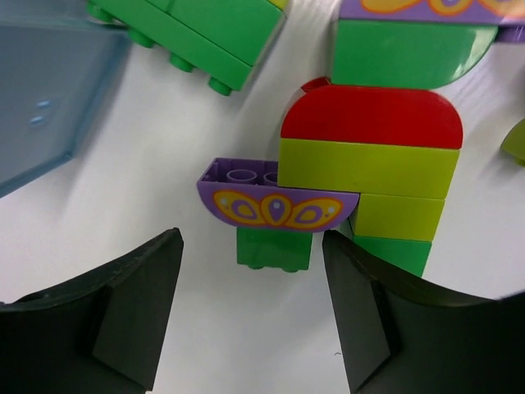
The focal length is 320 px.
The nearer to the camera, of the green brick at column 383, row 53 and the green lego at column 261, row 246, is the green brick.
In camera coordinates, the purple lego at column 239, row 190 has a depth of 10.7 cm.
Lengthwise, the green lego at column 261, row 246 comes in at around 2.7 cm.
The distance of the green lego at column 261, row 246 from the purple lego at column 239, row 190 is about 2.4 cm.
